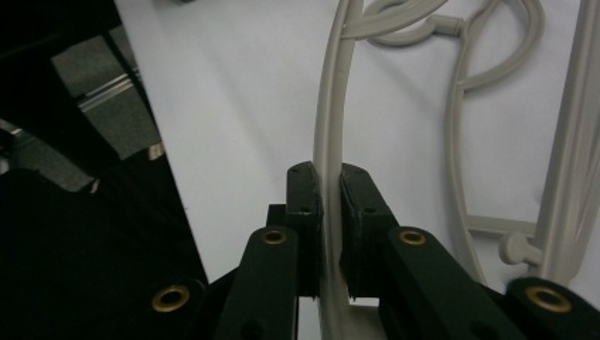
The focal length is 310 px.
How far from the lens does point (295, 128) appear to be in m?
0.237

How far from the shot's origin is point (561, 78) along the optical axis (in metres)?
0.212

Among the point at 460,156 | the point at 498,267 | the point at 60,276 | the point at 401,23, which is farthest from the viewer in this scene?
the point at 60,276

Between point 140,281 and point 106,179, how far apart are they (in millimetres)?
164

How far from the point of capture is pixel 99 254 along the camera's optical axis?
0.266 m

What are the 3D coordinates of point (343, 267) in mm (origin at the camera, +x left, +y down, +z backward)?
(-12, 27, -85)

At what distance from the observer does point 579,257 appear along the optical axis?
16.1 cm

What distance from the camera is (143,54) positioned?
315mm

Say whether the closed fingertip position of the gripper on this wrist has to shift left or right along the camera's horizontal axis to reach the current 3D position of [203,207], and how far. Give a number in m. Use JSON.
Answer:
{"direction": "left", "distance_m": 0.078}

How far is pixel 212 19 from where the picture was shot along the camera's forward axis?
317 mm

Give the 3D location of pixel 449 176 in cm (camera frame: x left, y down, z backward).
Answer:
(-9.5, 0.4, -19.4)

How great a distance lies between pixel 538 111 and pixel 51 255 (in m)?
0.385

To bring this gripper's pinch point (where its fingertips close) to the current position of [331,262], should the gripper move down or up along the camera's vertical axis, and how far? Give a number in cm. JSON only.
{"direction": "down", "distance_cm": 1.9}

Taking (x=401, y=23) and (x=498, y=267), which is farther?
(x=498, y=267)

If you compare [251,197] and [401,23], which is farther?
[251,197]

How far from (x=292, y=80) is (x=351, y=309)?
0.212 meters

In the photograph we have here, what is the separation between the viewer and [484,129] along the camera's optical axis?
0.206 meters

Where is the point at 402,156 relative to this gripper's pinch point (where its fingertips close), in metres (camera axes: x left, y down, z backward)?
(-0.062, -0.016, -0.098)

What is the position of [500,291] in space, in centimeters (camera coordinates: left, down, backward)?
(-10.9, 6.6, -16.5)

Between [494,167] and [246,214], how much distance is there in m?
0.165

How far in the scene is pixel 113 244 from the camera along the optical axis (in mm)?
280

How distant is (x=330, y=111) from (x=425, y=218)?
0.409 ft

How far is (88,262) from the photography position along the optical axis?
0.844 feet

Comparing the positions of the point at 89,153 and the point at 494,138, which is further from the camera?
the point at 89,153

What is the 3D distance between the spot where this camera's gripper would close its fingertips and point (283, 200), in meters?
0.103

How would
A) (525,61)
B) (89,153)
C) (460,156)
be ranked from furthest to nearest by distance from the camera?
(89,153), (525,61), (460,156)

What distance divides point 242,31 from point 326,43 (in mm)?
87
